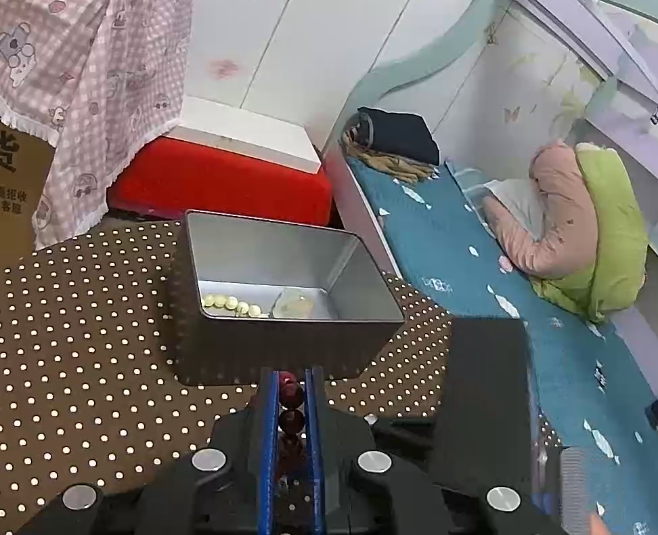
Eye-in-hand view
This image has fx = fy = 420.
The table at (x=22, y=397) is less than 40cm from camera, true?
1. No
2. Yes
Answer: 2
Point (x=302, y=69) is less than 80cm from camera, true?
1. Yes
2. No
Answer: 2
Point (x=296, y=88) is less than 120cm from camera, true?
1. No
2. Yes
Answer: 1
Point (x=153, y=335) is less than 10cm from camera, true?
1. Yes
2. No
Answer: 2
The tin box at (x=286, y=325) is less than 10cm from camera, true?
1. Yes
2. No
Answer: 2
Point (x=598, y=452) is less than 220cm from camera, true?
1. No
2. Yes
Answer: 2
